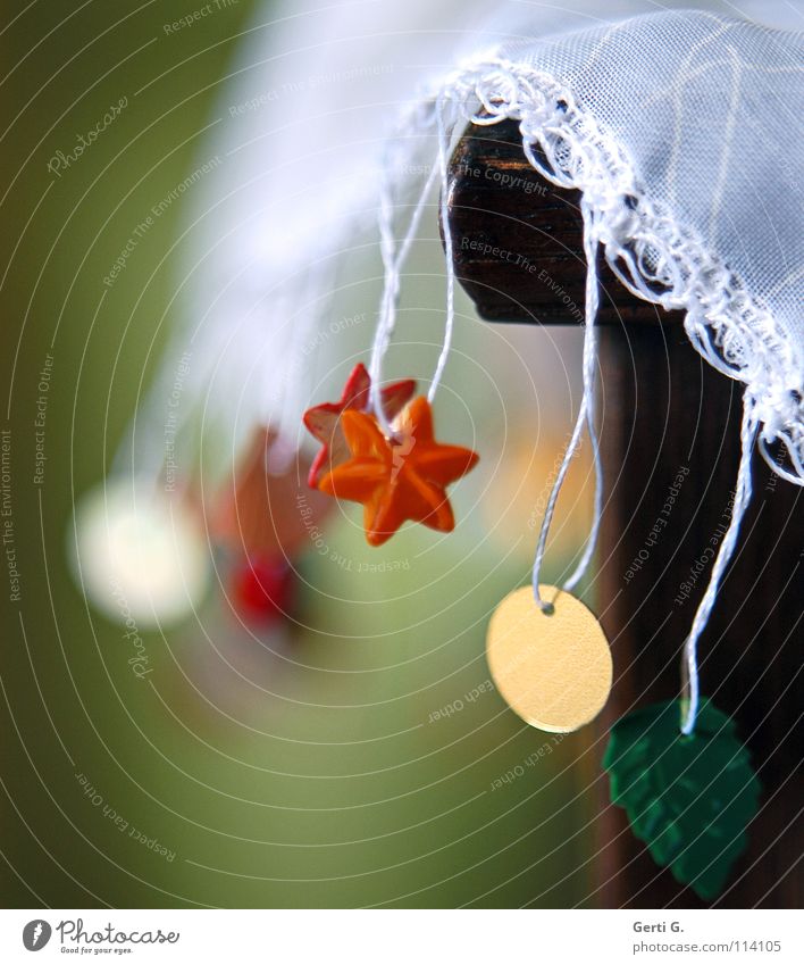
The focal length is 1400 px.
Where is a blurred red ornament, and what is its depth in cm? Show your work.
Location: (268, 502)
Edge pixels: (257, 558), (283, 440)
Size in the image = √((283 − 257)² + (558 − 440)²) = 121 px
True size ≈ 2.2 cm
Distance from the camera = focal length × true size ÷ size in the image = 1400 × 2.2 ÷ 121 = 25.5 cm
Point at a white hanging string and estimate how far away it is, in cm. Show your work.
Location: (580, 422)
Edge pixels: (550, 609), (591, 207)
Size in the image = √((591 − 550)² + (609 − 207)²) = 404 px
True size ≈ 5.8 cm
Distance from the camera = focal length × true size ÷ size in the image = 1400 × 5.8 ÷ 404 = 20.1 cm
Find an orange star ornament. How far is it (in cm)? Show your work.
Location: (398, 472)
Edge pixels: (336, 466), (465, 474)
Size in the image = √((465 − 336)² + (474 − 466)²) = 129 px
True size ≈ 1.9 cm
Distance from the camera = focal length × true size ÷ size in the image = 1400 × 1.9 ÷ 129 = 20.6 cm
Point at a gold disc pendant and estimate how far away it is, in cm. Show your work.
Location: (549, 659)
Edge pixels: (517, 590), (580, 726)
Size in the image = √((580 − 517)² + (726 − 590)²) = 150 px
True size ≈ 2.3 cm
Distance from the camera = focal length × true size ÷ size in the image = 1400 × 2.3 ÷ 150 = 21.5 cm
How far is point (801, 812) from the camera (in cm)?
23.1
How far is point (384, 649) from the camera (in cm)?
27.6
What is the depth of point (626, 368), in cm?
22.5
